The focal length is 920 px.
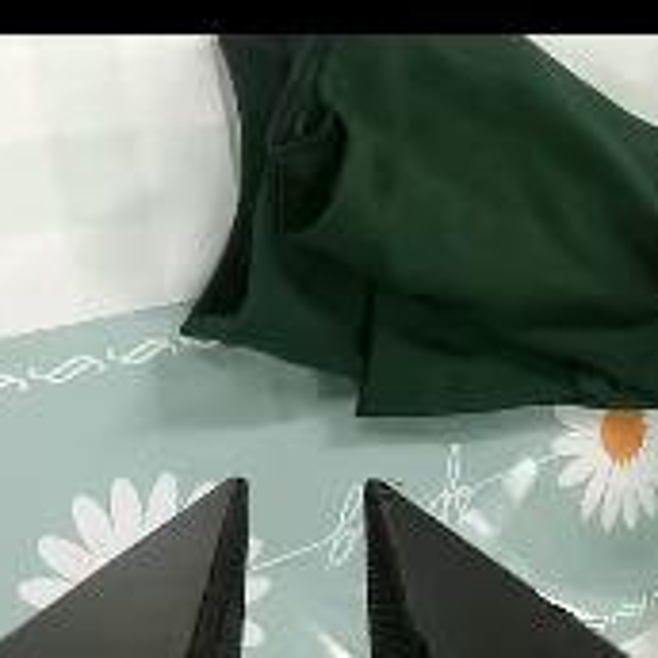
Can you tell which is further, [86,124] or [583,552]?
[583,552]

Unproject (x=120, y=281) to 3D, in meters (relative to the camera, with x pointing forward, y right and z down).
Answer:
(0.403, -0.091, -0.021)

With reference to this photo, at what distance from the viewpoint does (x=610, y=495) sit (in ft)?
1.838

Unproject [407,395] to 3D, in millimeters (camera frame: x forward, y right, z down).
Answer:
(472, 40, 34)

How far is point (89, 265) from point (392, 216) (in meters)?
0.147

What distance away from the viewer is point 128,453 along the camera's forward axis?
40.5 centimetres

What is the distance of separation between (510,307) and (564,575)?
0.561ft

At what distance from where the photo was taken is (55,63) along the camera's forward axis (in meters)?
0.389

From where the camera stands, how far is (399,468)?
1.574 feet

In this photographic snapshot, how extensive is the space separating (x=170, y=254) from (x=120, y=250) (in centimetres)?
2.3

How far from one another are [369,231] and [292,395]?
87 mm

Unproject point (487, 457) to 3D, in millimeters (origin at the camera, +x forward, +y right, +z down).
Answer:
(510, 88, 71)

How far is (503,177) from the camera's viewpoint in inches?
19.42

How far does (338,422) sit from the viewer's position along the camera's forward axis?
18.14 inches

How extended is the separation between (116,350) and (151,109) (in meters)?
0.108

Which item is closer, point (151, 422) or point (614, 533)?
point (151, 422)

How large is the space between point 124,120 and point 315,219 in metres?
0.096

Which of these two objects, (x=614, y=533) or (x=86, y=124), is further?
(x=614, y=533)

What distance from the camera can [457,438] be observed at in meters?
0.500

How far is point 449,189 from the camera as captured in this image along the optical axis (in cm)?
47.5

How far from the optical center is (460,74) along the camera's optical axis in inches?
18.46
